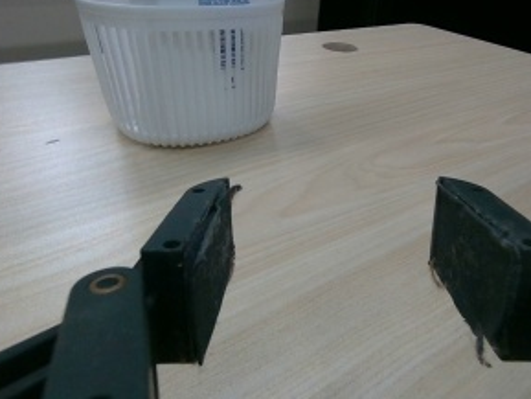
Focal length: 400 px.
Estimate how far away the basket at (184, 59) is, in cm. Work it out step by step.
True size ≈ 13.3 cm
Edges: (89, 47), (275, 64)
Size in pixels = √((275 − 89)² + (64 − 47)²) = 187 px
Depth = focal length × true size ÷ size in pixels = 400 × 13.3 ÷ 187 = 28.4 cm
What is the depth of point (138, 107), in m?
0.285
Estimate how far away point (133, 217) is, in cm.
22.4
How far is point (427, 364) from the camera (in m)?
0.156
